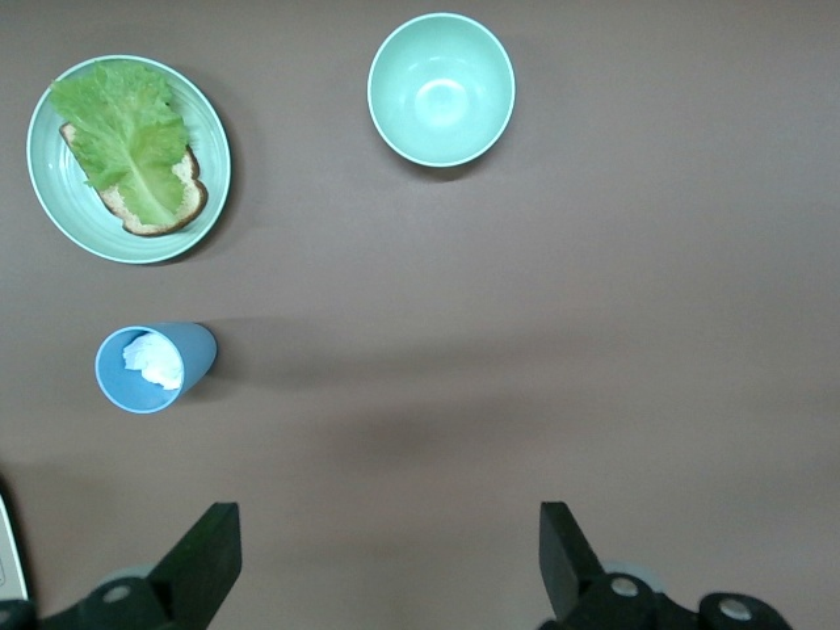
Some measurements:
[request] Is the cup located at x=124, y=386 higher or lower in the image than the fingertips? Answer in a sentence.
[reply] The cup located at x=124, y=386 is higher in the image.
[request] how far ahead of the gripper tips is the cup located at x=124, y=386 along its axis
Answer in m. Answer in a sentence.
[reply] The cup located at x=124, y=386 lies ahead of the gripper tips, along the gripper axis, by 0.305 m.
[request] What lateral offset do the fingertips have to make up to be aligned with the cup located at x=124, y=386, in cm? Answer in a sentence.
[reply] Relative to the jaws, the side-to-side position of the cup located at x=124, y=386 is 27.0 cm left.
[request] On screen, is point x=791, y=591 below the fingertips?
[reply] Yes.
